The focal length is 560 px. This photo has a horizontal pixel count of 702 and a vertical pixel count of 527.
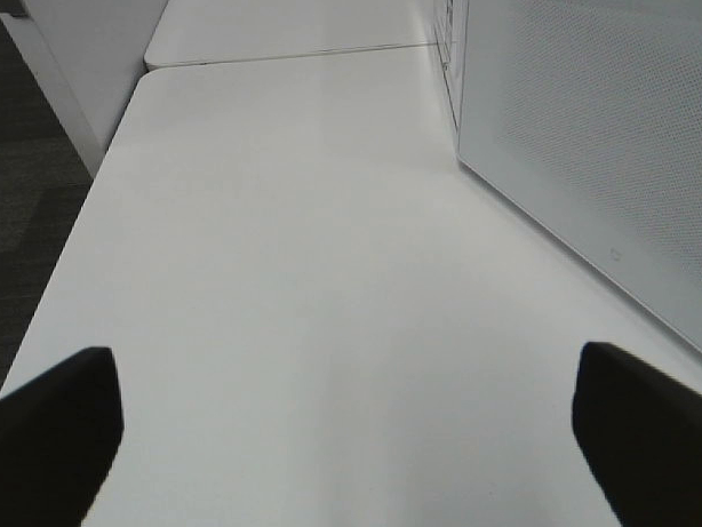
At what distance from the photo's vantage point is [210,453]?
0.37 m

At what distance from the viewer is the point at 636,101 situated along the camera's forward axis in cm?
32.8

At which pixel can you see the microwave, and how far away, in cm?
(592, 137), 37.2 cm

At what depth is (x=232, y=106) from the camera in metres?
0.63

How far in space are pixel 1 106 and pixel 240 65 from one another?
5.448 ft

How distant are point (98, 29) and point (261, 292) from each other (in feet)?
1.24

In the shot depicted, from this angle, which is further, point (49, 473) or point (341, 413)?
point (341, 413)

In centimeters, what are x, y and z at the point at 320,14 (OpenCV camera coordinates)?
(-4.1, -33.5, 74.8)

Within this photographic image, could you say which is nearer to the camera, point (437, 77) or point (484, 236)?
point (484, 236)

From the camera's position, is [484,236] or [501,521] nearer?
[501,521]

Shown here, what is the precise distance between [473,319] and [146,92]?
48.4 centimetres

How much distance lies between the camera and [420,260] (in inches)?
18.11

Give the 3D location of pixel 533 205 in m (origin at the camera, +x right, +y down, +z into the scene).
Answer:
(0.149, -0.048, 0.463)

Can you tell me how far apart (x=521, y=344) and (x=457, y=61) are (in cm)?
25.3

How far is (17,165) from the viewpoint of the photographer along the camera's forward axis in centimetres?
171.1

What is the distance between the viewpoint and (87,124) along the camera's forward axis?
582mm

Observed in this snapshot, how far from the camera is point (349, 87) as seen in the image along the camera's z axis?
630mm

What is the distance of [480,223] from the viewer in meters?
0.48
